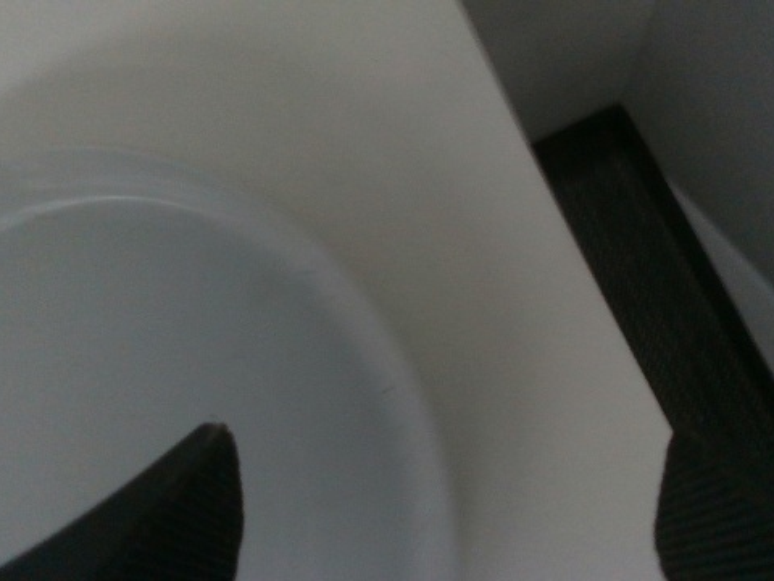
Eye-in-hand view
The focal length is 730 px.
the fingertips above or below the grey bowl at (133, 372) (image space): Below.
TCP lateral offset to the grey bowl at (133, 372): Left: 77 mm.
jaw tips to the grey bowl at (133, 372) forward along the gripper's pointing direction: 68 mm.
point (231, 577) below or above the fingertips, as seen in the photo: Below.
